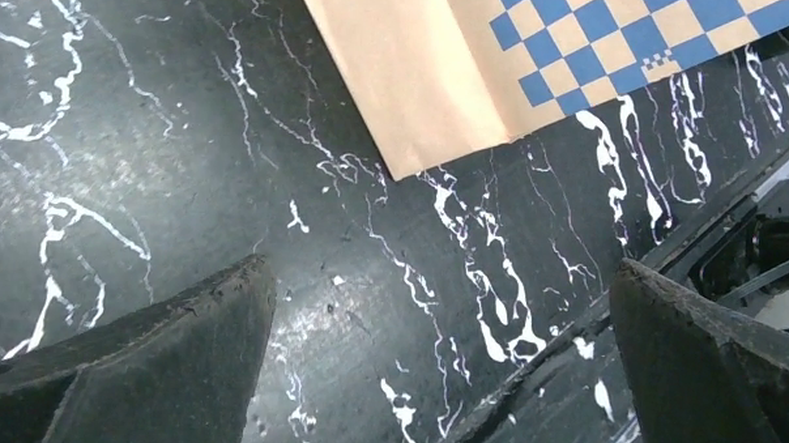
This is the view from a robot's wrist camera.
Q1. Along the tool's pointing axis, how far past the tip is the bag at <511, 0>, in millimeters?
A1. 95 mm.

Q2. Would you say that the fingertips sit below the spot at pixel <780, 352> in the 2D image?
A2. No.

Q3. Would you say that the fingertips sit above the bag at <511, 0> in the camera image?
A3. No.

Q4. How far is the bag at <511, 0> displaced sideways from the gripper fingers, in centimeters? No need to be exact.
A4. Right by 2 cm.

